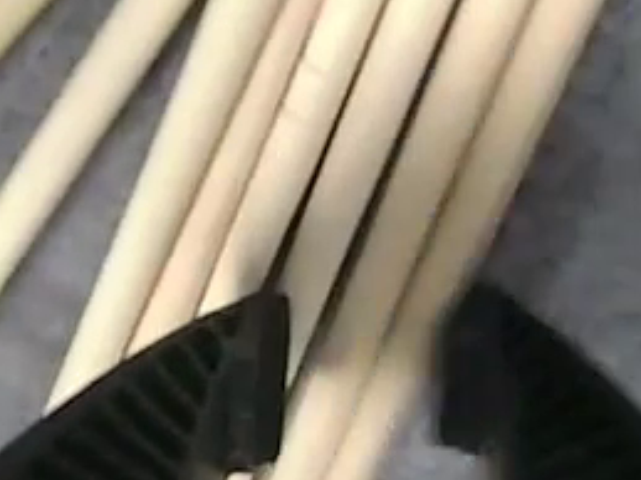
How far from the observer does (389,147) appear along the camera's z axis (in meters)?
0.105

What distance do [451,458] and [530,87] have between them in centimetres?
4.8

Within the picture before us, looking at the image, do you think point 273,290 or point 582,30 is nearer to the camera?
point 582,30

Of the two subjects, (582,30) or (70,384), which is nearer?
(582,30)

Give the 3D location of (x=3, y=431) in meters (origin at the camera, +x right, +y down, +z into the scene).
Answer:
(-0.036, 0.021, 0.131)

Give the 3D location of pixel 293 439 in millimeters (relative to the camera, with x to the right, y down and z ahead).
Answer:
(-3, 22, 128)

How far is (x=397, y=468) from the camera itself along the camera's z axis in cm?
13.1

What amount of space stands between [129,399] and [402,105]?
3.8 centimetres

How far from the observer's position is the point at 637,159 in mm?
105

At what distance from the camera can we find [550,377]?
4.24 inches

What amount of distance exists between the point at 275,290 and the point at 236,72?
0.026 meters

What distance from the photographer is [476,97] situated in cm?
10.2

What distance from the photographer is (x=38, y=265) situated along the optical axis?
0.118 m

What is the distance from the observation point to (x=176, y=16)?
99 mm

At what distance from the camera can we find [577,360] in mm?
111

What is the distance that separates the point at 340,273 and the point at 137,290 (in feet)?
0.068

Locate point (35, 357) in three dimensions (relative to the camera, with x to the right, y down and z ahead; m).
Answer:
(-0.031, 0.013, 0.125)

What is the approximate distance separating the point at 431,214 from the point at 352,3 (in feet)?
0.078

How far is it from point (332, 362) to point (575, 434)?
0.030m

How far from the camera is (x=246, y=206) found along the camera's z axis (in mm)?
110
